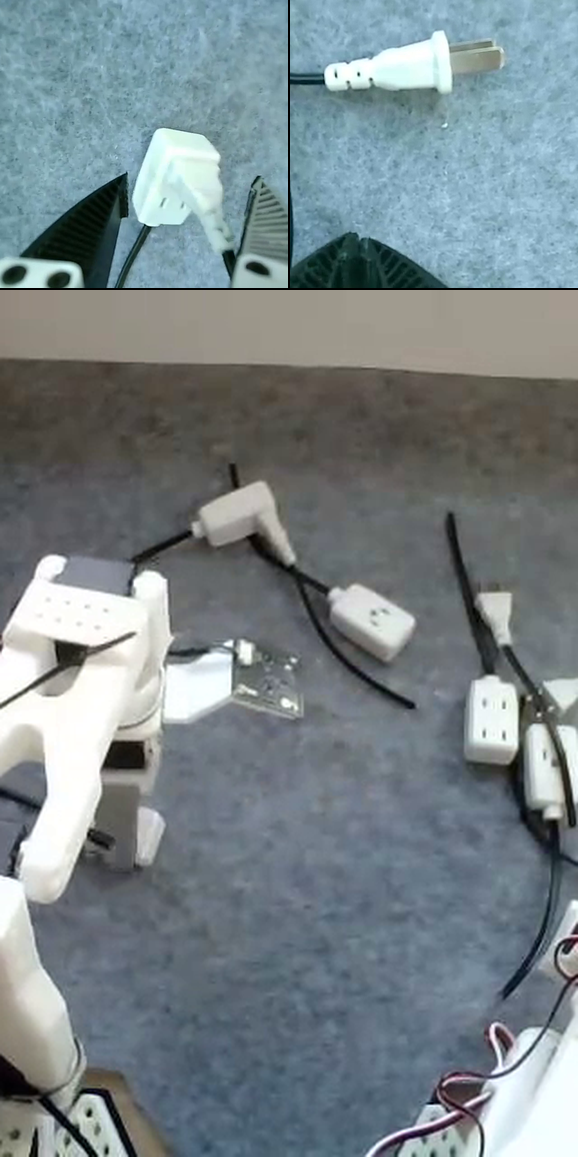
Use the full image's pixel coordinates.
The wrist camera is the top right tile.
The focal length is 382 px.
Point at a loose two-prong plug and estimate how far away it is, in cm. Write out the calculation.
Position in the image: (412, 64)
Endpoints: (353, 90), (496, 45)
Size in the image = √((496 − 353)² + (90 − 45)²) = 150 px
Actual size ≈ 4.7 cm
Distance = focal length × actual size / size in the image = 382 × 4.7 / 150 = 12.0 cm
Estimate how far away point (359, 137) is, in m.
0.137
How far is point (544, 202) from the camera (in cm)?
14.2
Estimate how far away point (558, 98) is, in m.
0.136
